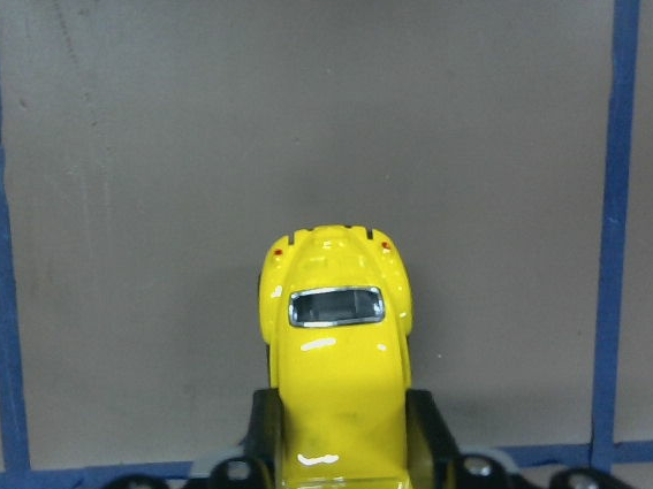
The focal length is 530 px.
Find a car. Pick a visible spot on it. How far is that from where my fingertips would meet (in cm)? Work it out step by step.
Where the fingertips would meet: pixel (343, 426), depth ≈ 16.0 cm
Car: pixel (335, 288), depth ≈ 15.4 cm
Ahead = object depth - fingertip depth = 15.4 - 16.0 = -0.6 cm
Right of the fingertips ≈ -0.3 cm
Down from the fingertips ≈ -4.2 cm
Total distance = √(ahead² + right² + down²) = √((-0.6)² + (-0.3)² + (-4.2)²) = 4.3 cm
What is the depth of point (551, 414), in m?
0.222
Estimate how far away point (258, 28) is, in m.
0.196
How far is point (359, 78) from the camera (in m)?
0.201
